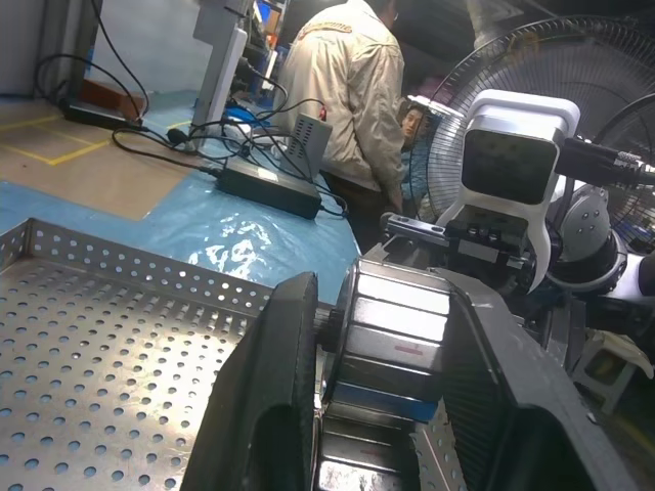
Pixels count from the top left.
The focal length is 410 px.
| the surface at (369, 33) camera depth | 1.375 m |
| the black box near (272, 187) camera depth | 0.797 m |
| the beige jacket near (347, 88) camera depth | 1.364 m |
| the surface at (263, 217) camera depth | 0.720 m |
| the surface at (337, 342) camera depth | 0.089 m |
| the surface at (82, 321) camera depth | 0.324 m |
